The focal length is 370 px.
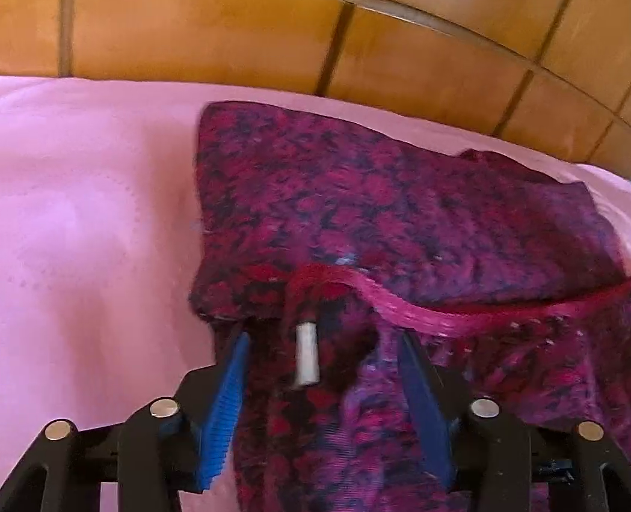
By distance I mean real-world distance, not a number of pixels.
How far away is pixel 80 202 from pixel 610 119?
1.14m

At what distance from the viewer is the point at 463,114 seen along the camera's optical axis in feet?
2.09

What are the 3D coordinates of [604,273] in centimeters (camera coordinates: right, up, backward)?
(25.1, -1.7, -25.2)

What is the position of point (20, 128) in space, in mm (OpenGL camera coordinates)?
(-296, 124, -265)

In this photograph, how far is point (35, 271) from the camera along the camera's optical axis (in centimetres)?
18.3

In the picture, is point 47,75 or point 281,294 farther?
point 47,75

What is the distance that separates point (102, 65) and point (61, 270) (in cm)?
36.1

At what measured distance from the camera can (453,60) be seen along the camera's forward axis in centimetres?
54.2

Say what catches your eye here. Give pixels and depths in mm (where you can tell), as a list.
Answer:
- white label [307, 354]
- dark red floral garment [421, 231]: 210 mm
- red trim band [476, 315]

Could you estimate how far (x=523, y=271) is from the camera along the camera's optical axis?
0.22m

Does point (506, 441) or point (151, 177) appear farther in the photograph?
point (151, 177)

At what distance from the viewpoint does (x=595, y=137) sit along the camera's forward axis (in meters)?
0.76

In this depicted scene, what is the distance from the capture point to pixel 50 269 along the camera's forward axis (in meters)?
0.19

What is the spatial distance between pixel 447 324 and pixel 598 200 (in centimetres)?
65.9

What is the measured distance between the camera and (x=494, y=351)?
0.17 meters

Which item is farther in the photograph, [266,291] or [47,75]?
[47,75]

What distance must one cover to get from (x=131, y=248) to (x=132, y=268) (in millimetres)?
16

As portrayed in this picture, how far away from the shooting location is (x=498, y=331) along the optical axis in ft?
0.60
